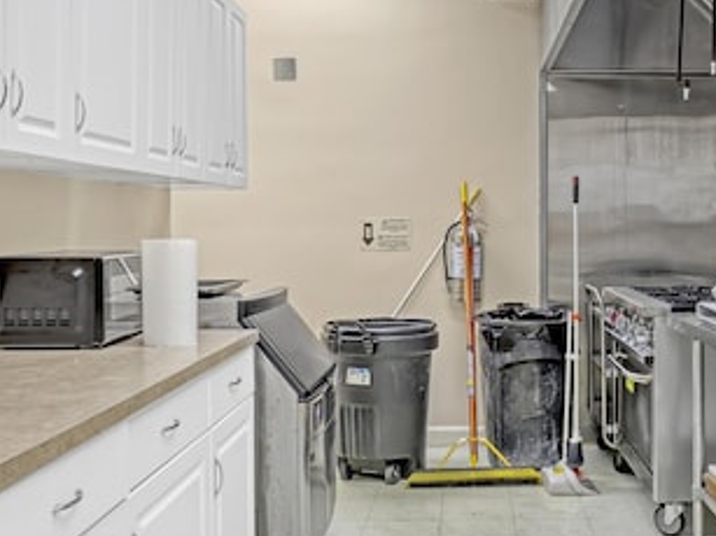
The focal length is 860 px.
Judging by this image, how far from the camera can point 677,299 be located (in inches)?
144

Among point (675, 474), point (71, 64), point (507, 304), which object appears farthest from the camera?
point (507, 304)

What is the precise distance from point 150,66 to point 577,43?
8.13 ft

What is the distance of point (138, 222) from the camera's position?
368 cm

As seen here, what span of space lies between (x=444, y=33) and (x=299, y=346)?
2.41m

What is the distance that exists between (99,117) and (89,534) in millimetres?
1236

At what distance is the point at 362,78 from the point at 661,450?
2.77 meters

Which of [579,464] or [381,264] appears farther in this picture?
[381,264]

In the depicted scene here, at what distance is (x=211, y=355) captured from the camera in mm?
2479

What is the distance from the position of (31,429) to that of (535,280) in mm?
3708

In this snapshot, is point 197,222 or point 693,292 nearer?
point 693,292

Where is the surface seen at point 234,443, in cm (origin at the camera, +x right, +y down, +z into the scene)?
(-35, 52, 266)

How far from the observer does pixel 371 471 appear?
435 centimetres

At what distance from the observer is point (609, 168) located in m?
4.77

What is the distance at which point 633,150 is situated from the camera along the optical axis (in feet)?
15.6

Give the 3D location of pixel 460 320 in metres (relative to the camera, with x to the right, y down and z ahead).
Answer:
(0.60, 0.30, 4.97)

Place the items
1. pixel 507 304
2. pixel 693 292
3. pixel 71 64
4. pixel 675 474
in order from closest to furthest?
pixel 71 64 < pixel 675 474 < pixel 693 292 < pixel 507 304

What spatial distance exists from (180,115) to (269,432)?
1.15 meters

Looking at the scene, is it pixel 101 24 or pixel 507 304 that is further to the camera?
pixel 507 304

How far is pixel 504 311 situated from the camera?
448 centimetres

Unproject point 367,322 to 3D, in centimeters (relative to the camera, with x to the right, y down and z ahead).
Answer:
(6, 27, 439)

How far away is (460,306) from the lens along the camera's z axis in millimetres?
4970

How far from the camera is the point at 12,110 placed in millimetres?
2059
